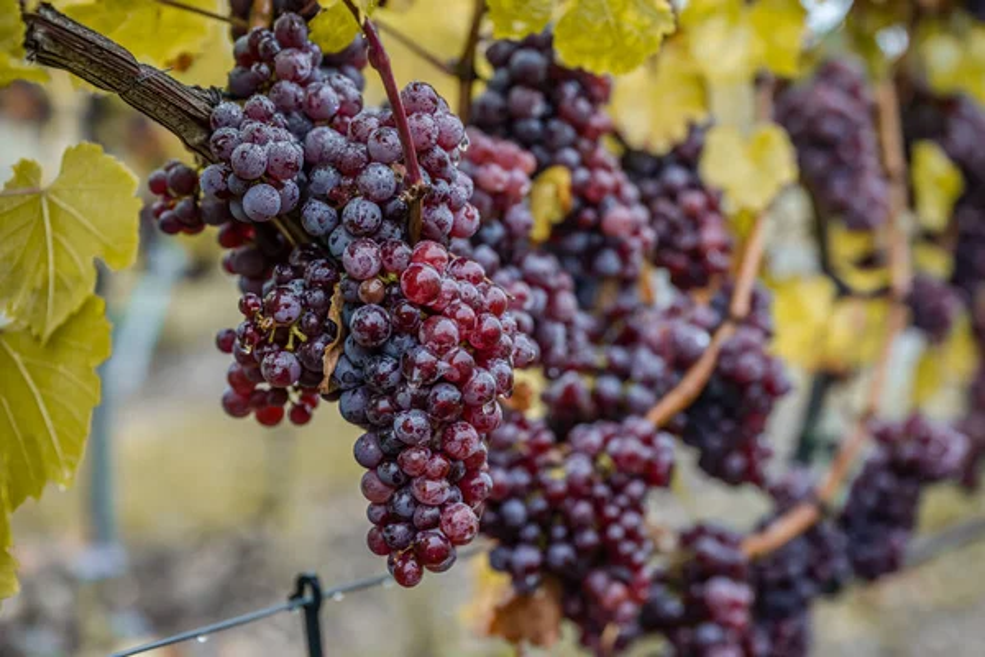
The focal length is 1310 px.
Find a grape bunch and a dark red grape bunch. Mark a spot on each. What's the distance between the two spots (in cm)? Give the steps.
Grape bunch: at (570, 145), depth ≈ 73.3 cm
Dark red grape bunch: at (424, 393), depth ≈ 55.0 cm
Gap in the image plane ≈ 14.8 cm
Depth gap = 73.3 - 55.0 = 18.3 cm
Total distance = √(gap in the image plane² + depth gap²) = √(14.8² + 18.3²) = 23.5 cm
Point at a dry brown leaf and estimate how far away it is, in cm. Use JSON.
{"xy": [335, 344], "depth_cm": 56.5}
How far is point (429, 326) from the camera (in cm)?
54.9
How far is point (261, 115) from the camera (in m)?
0.566
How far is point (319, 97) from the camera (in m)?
0.585
